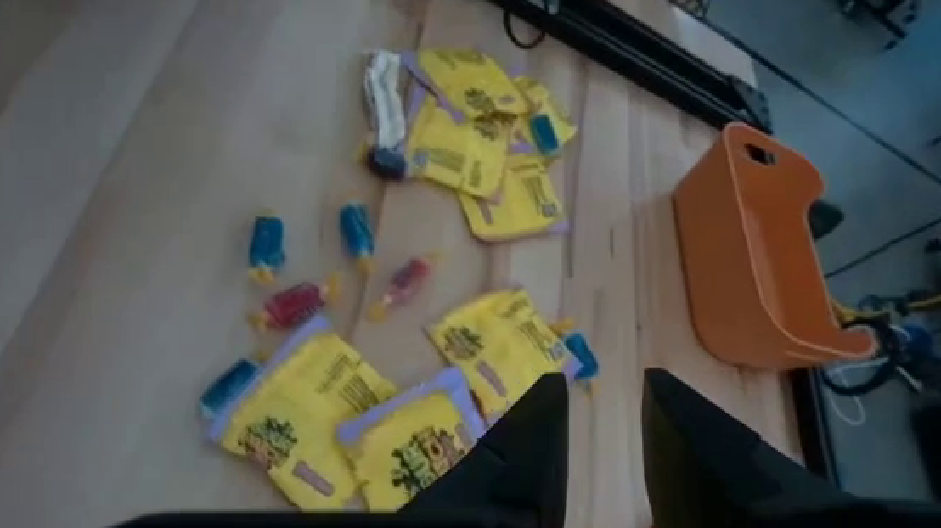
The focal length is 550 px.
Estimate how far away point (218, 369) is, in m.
0.27
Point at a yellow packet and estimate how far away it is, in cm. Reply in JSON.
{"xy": [316, 386], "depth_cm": 27.9}
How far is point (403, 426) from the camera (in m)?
0.29
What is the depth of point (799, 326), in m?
0.51
